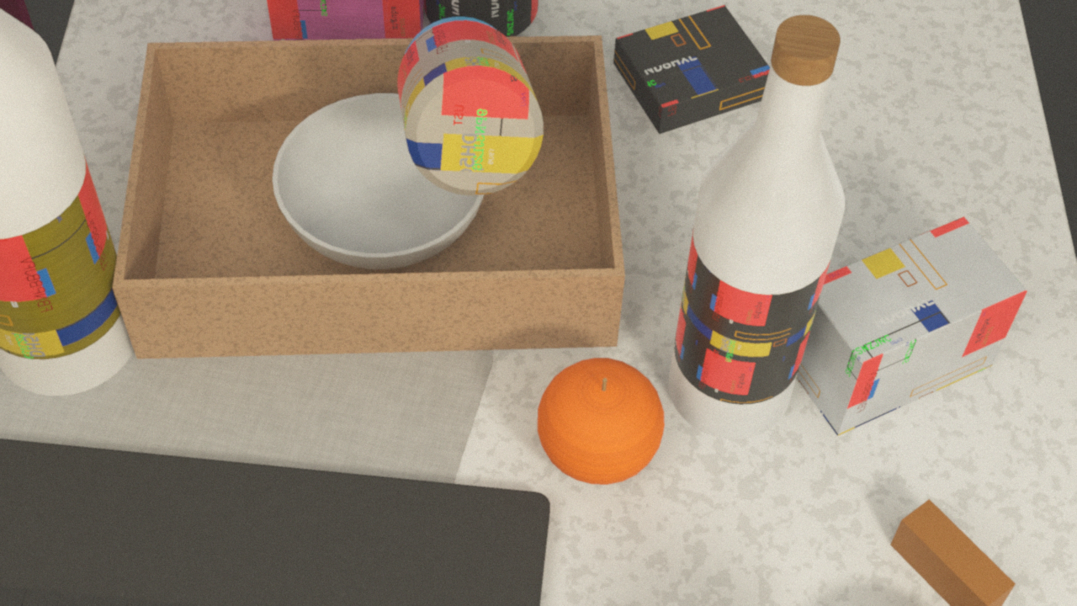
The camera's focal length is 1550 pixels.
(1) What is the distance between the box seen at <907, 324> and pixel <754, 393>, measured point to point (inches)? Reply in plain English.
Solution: The distance of the box seen at <907, 324> from pixel <754, 393> is about 3.8 inches.
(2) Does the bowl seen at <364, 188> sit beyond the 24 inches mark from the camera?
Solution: yes
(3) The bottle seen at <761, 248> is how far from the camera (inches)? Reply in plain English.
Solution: In camera coordinates, the bottle seen at <761, 248> has a depth of 31.1 inches.
